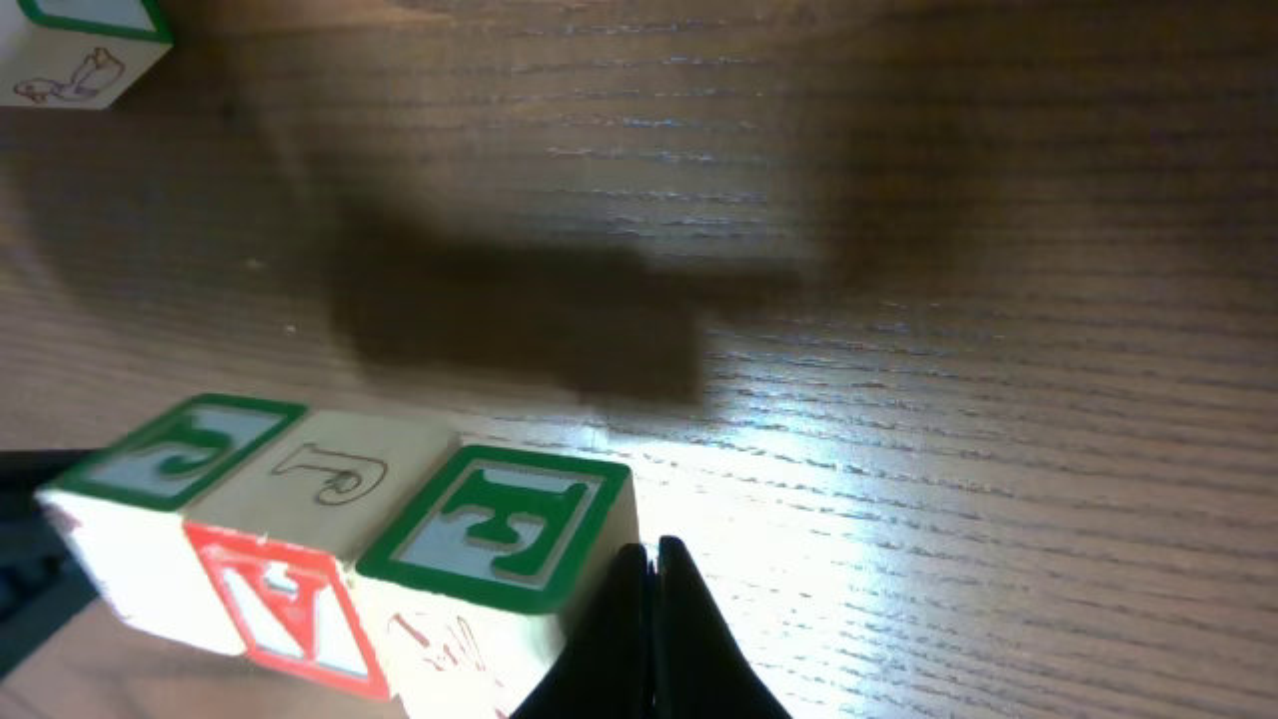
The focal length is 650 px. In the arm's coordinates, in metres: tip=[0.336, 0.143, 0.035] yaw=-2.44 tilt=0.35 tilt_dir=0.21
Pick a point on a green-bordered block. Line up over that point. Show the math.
Green-bordered block: pixel (82, 46)
Going straight down, the gripper lands at: (699, 469)
Gap right in the picture ≈ -0.127 m
Gap up in the picture ≈ 0.085 m
Picture right, in the arm's axes = (cos(yaw), sin(yaw)) = (cos(-2.44), sin(-2.44)) = (-0.764, -0.645)
Picture up, in the arm's axes = (-sin(yaw), cos(yaw)) = (0.645, -0.764)
Move = gap right * picture right + gap up * picture up = -0.127 * (-0.764, -0.645) + 0.085 * (0.645, -0.764) = (0.152, 0.017) m
Goal = tip + move = (0.336, 0.143) + (0.152, 0.017) = (0.488, 0.160) m
Distance to move = sqrt(0.152^2 + 0.017^2) = 0.153 m
Lined up before moving (within 0.02 m)? 0.153 >= 0.02, so no
